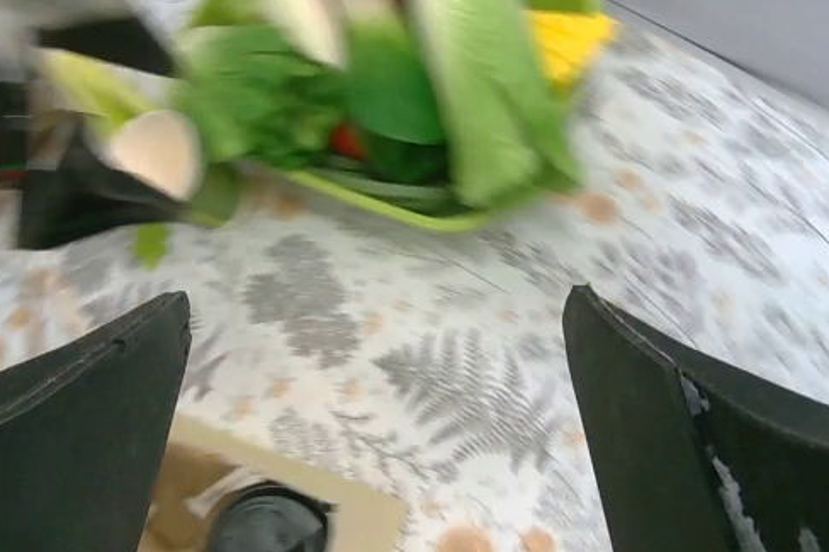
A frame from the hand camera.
**Ignoring left-right and up-down, how far ahead of the fingers along the gripper's axis is the black lid at column 267, row 540 (meters)?**
0.025 meters

**The black lid at column 267, row 540: left or right of the hand?**
Left

